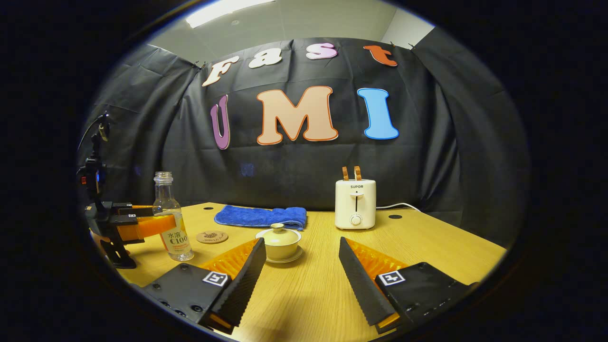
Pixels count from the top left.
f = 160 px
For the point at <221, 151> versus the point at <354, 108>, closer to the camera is the point at <354, 108>.
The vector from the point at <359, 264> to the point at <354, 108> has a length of 72.5 cm.
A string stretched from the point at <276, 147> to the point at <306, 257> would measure 57.8 cm.
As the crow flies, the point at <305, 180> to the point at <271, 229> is 43.7 cm.
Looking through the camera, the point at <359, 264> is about 8.9 cm away.
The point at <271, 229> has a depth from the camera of 28.7 cm.
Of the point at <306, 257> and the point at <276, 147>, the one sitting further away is the point at <276, 147>.
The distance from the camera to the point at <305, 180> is 70.6 cm.
